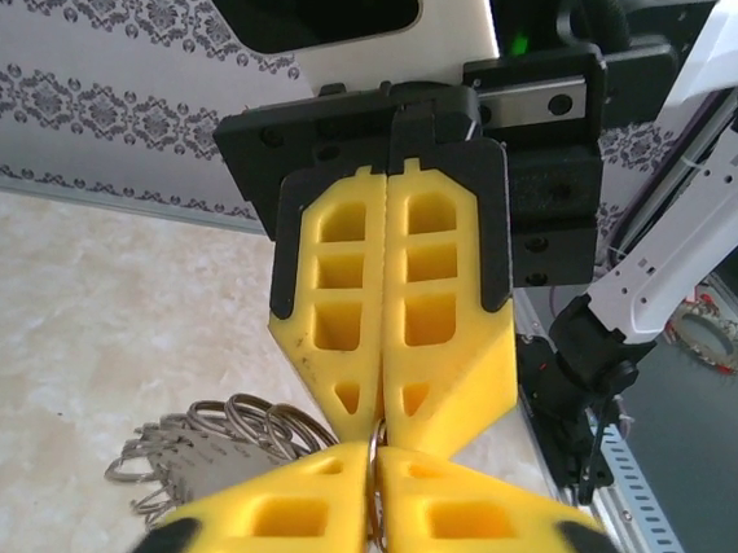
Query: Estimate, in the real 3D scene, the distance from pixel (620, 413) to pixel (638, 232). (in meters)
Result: The real-world distance between pixel (620, 413) and pixel (638, 232) is approximately 0.329 meters.
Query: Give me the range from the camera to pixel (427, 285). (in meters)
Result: From the viewpoint of this photo, pixel (427, 285) is 0.103 meters away.
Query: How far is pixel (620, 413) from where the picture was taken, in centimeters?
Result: From where the picture was taken, pixel (620, 413) is about 60.5 centimeters away.
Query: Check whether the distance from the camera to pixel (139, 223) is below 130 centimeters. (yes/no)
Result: yes
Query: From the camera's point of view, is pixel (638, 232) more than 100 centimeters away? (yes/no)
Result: no
